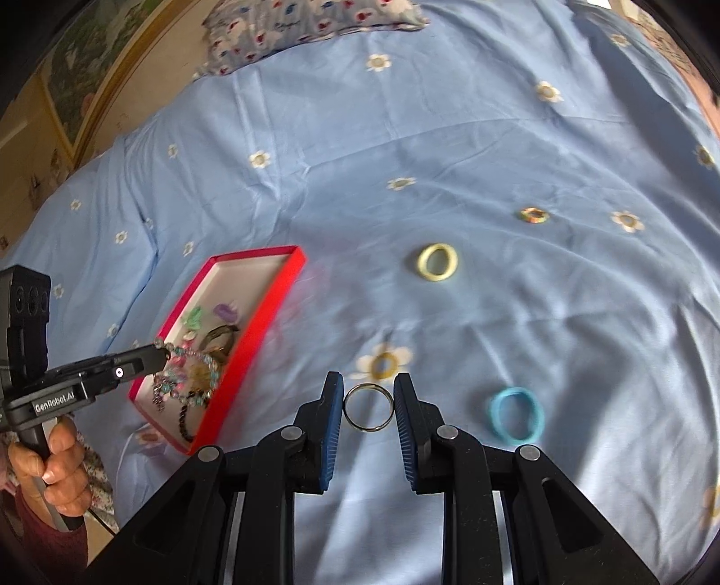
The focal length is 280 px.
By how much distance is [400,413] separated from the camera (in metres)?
0.099

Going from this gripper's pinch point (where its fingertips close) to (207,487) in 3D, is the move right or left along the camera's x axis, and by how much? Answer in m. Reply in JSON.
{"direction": "left", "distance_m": 0.042}

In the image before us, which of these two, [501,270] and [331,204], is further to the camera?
[331,204]

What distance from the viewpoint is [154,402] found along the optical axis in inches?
11.56

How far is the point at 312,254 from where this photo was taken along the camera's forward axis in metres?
0.381

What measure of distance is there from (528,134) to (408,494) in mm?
499

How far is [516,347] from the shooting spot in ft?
0.600

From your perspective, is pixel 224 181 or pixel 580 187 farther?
pixel 224 181

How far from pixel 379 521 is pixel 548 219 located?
31.3 centimetres

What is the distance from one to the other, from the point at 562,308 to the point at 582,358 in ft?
0.165

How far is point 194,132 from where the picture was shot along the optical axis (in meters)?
0.494

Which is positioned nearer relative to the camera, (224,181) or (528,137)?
(528,137)

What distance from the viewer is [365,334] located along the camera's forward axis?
9.87 inches

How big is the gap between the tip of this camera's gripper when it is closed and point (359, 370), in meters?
0.098

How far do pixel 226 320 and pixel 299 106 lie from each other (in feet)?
1.521

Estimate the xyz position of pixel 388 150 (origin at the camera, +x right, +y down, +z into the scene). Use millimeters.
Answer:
(40, -286, 443)

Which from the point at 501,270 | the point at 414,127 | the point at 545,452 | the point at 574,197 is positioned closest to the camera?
the point at 545,452

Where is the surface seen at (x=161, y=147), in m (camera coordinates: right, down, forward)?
(-0.596, -0.470, 0.536)

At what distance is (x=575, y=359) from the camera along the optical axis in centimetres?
15.3

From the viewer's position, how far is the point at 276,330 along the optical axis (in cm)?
30.2

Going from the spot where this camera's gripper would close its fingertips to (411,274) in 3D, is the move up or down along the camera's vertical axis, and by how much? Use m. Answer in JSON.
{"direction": "up", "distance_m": 0.071}

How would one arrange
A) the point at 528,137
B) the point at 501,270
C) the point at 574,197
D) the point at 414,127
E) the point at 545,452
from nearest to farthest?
the point at 545,452, the point at 501,270, the point at 574,197, the point at 528,137, the point at 414,127

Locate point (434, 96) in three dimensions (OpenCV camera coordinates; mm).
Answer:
(126, -384, 383)

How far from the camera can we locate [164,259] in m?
0.691

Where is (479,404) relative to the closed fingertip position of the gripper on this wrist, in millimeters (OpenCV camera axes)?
(75, 28, 38)

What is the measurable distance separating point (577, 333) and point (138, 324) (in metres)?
0.812

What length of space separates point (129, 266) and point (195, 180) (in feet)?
1.233
